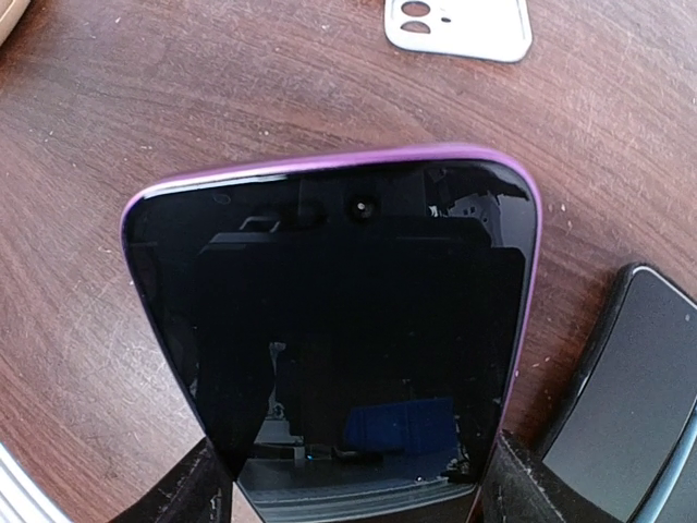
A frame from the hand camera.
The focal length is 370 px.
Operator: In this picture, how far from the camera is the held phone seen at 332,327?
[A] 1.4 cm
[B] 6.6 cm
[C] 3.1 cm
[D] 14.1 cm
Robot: [B]
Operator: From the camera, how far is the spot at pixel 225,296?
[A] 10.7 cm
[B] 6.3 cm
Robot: [B]
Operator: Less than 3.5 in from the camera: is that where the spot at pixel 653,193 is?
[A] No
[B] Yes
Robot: [A]
